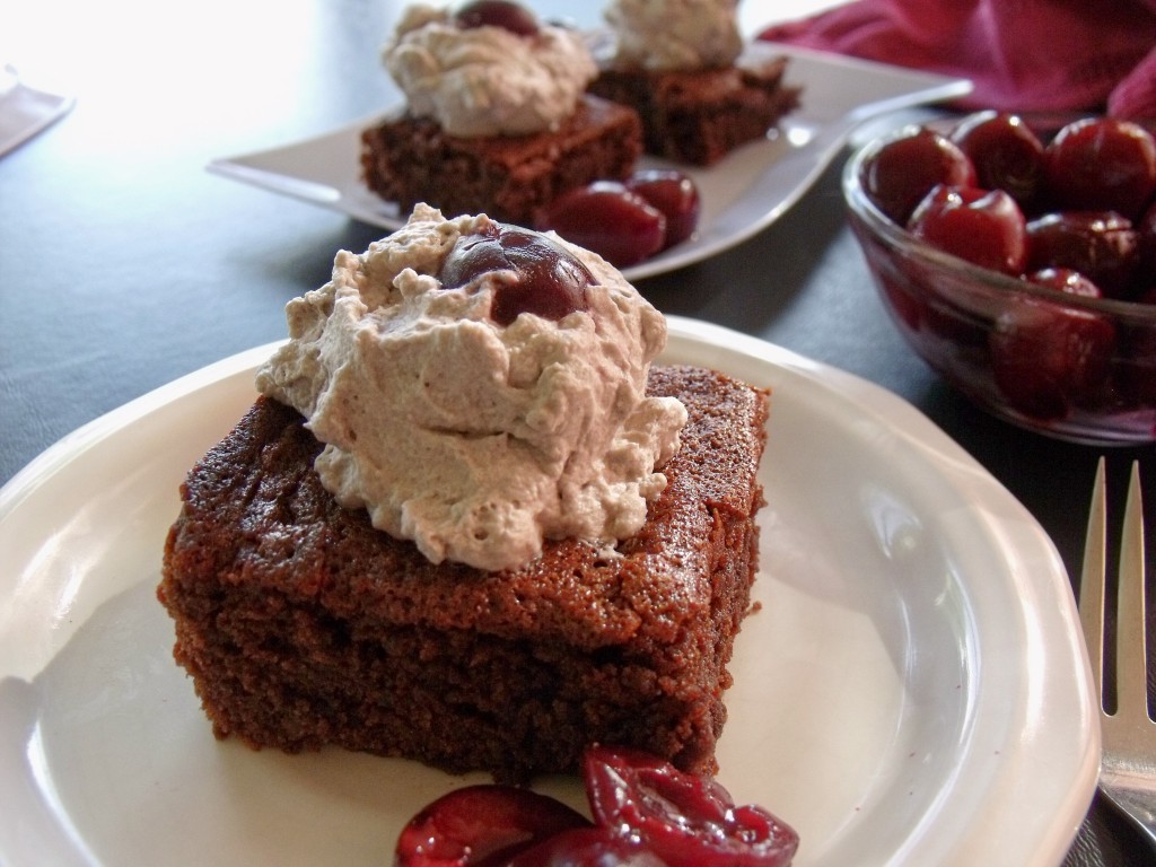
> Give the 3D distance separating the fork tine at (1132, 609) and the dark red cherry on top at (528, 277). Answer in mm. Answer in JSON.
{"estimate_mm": 99}
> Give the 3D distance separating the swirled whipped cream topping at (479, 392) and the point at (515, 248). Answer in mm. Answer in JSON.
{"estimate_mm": 22}
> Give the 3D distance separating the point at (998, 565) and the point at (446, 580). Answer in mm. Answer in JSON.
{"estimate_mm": 79}
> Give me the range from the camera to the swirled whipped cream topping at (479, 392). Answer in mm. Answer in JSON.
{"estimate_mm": 194}
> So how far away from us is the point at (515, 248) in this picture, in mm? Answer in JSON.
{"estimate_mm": 204}
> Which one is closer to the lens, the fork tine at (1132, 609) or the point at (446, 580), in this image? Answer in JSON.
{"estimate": "point at (446, 580)"}
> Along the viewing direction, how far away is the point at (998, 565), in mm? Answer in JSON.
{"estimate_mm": 218}
